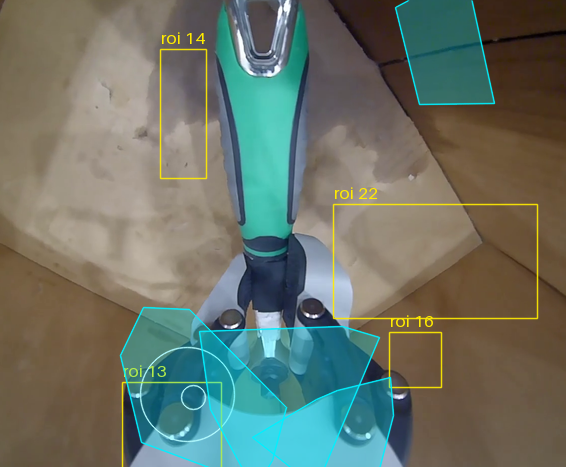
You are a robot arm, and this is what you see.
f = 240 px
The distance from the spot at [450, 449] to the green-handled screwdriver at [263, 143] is 18 cm.
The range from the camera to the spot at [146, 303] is 17 cm.
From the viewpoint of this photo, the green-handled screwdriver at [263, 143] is 8 cm away.
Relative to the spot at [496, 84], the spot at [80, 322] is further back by 7 cm.
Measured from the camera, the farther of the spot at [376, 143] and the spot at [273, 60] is the spot at [376, 143].
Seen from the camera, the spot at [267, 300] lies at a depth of 11 cm.
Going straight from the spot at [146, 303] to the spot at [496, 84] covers 22 cm.
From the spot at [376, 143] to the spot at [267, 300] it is 10 cm.
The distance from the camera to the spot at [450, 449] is 12 cm.
